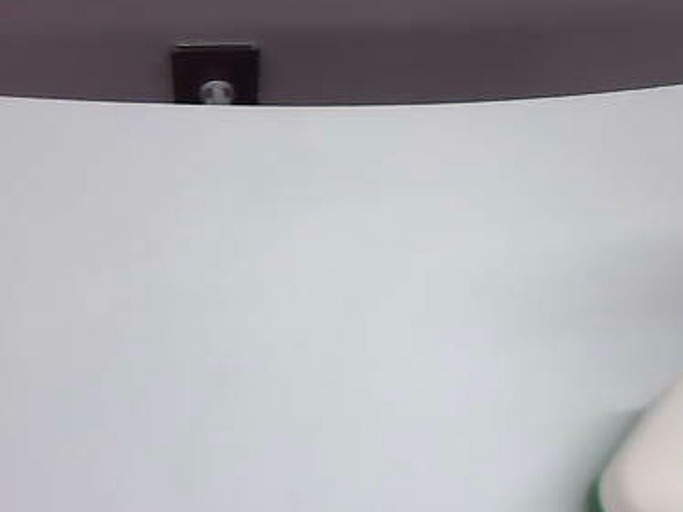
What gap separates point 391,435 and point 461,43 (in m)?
0.623

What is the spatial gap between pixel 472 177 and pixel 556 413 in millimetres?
139

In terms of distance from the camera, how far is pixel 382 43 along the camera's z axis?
875mm

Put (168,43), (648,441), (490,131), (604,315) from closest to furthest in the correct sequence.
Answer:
(648,441)
(604,315)
(490,131)
(168,43)

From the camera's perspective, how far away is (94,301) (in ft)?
1.247

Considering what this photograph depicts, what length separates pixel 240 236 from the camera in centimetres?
40.8

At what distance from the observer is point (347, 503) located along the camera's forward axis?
0.338 m

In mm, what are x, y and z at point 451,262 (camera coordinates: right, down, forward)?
(55, 3, 415)

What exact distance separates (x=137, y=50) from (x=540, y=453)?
2.010 feet

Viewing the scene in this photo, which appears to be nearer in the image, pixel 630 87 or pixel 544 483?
pixel 544 483

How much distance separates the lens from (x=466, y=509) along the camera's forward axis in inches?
13.46

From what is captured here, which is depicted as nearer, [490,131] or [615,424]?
[615,424]

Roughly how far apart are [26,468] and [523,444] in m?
0.205

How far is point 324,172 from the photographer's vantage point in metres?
0.436

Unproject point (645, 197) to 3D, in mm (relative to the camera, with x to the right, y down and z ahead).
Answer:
(168, -33, 455)

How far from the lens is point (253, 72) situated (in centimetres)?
87.1

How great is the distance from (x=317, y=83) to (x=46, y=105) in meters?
0.497

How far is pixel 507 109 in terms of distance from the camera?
0.478 metres

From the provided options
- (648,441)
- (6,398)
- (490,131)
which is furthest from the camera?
(490,131)

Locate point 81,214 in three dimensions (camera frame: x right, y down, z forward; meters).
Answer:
(-0.119, -0.018, 0.405)

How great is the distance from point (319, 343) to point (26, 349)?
122 mm

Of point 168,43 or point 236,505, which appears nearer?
point 236,505

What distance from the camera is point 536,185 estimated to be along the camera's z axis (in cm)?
45.0
